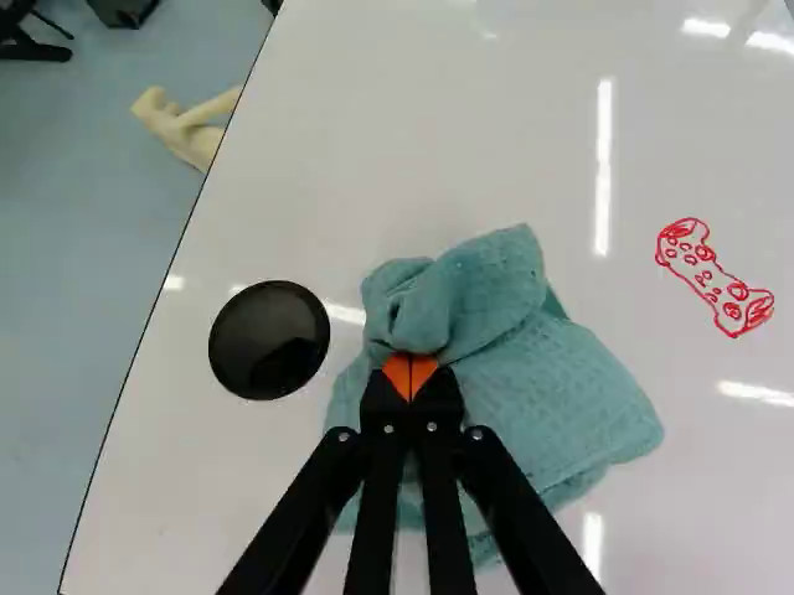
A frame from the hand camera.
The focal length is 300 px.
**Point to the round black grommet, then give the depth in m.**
[271, 341], 0.218 m

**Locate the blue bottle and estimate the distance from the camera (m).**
No blue bottle in view, so I can't say.

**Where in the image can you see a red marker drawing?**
[717, 277]

